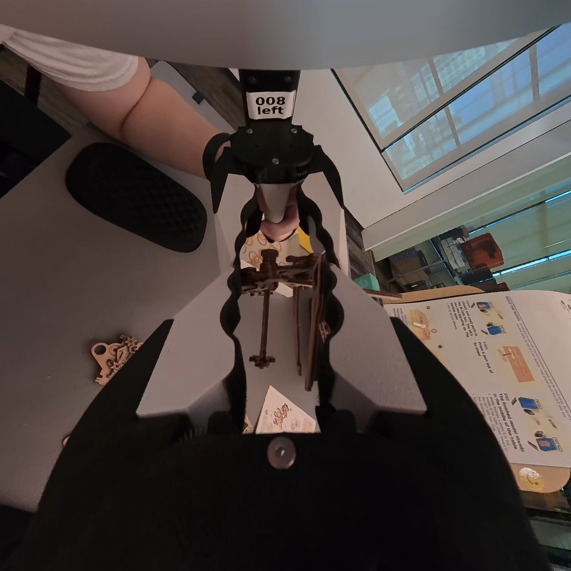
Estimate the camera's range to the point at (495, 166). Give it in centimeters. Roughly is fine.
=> 277 cm
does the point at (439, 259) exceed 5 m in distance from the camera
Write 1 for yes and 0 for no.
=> 0
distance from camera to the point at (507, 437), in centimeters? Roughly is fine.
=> 36 cm
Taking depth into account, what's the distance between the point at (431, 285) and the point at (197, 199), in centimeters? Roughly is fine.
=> 446 cm
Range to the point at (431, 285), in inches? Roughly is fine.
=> 159 in
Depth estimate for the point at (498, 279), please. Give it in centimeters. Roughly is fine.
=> 453 cm
